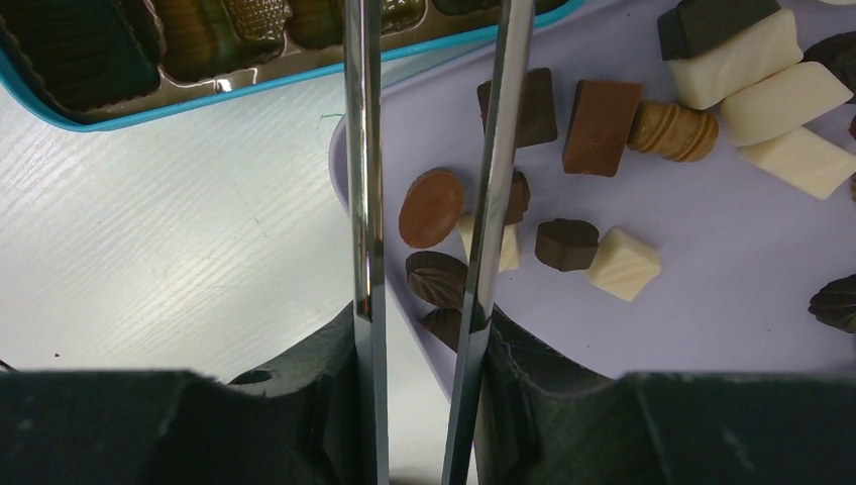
Query: Looking at this frame, should the TCP go left to align with the chocolate at (608, 98)? Reply YES or NO.
Result: NO.
Query: From the wrist camera view, is the lilac tray at (756, 243) on the gripper's left side? Reply YES or NO.
Result: NO.
Query: Does the TCP fall short of the lilac tray at (756, 243) after 3 inches along its heading? Reply YES or NO.
Result: NO.
